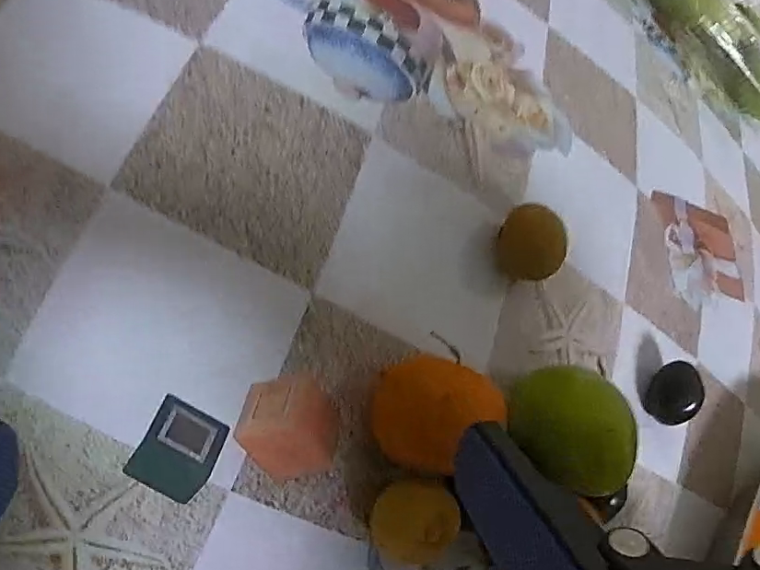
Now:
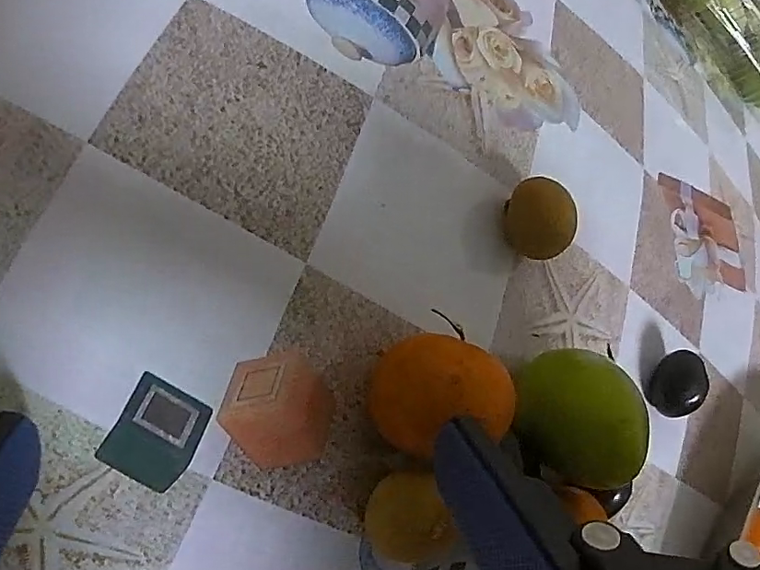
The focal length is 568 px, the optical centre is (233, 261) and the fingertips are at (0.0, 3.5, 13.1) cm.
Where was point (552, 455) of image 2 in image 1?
[547, 466]
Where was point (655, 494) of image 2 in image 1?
[655, 500]
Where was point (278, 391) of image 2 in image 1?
[289, 410]
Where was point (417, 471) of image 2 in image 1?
[418, 483]
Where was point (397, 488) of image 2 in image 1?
[397, 498]
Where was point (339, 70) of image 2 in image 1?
[340, 110]
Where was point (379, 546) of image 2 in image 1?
[384, 552]
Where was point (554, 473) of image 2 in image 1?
[557, 483]
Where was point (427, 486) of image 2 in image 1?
[431, 496]
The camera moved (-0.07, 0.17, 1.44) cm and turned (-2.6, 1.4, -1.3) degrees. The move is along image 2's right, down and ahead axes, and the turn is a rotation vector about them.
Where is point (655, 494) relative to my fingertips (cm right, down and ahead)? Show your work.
Same point in image 1: (655, 500)
Lens distortion: significant, but it mostly cancels in the depth
With the camera's turn undone = (655, 500) rotated by (2.6, -1.4, 1.3) degrees = (622, 475)
Disparity in x = 622 - 655 = -33 px
Pixels from centre = 622 - 233 = 389 px
Depth = (focal length * move right - pixels from centre * move ahead) / disparity = (568 * (-0.07) - 389 * 1.44) / (-33) = (-39.76 - 560.16) / (-33) = -599.92 / (-33) = 18.2 cm
Right of the camera ~ 18.5 cm
Down from the camera ~ 10.2 cm
From the fingertips = (right, down, depth) - fingertips = (18.5, 10.2, 18.2) - (0.0, 3.5, 13.1) = (18.5, 6.7, 5.1) cm
Between the fingers? no
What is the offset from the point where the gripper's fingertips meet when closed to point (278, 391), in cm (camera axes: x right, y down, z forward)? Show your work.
Same point in image 1: (289, 410)
Lens distortion: small
With the camera's turn undone = (289, 410) rotated by (2.6, -1.4, 1.3) degrees = (271, 384)
Disparity in x = 271 - 278 = -7 px, too small to triangulate
Depth by eye ~ 14.4 cm
Right of the camera = (x - centre x) * depth / focal length = (278 - 233) * 14.4 / 568 = 1.1 cm
Down from the camera = (y - centre y) * depth / focal length = (391 - 261) * 14.4 / 568 = 3.3 cm
From the fingertips = (right, down, depth) - fingertips = (1.1, 3.3, 14.4) - (0.0, 3.5, 13.1) = (1.1, -0.2, 1.3) cm
Between the fingers? maybe
